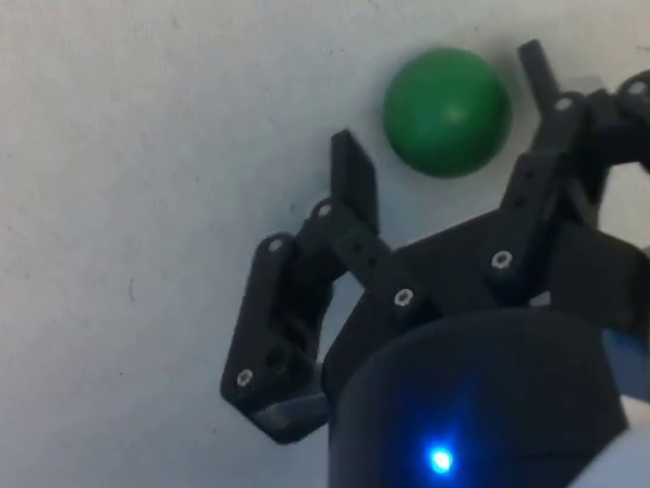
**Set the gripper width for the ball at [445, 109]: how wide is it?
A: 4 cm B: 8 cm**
A

